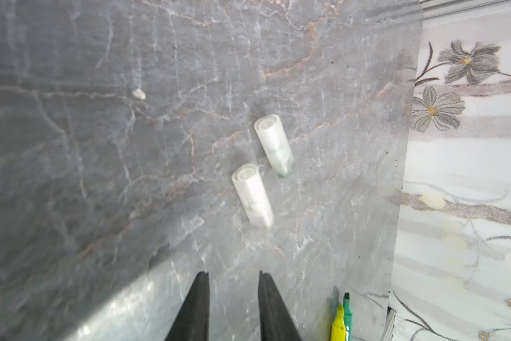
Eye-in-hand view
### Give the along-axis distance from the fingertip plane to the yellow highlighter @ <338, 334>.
Approx. 8.7 cm.

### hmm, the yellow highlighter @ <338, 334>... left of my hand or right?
Right.

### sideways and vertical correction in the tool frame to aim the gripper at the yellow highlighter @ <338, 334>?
Right by 12.2 cm and down by 21.1 cm.

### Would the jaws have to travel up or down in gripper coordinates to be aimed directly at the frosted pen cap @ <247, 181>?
Up.

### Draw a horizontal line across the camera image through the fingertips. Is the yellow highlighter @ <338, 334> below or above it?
Below.

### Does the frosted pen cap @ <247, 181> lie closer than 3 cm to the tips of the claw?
No.

